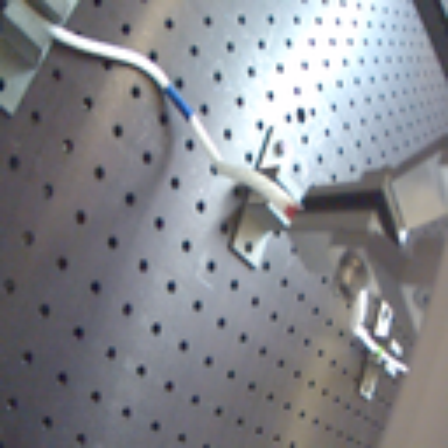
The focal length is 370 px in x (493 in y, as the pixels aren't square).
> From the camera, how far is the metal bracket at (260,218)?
roughly 291 millimetres
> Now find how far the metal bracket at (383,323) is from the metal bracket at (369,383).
roughly 56 millimetres
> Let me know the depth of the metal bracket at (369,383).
roughly 397 millimetres
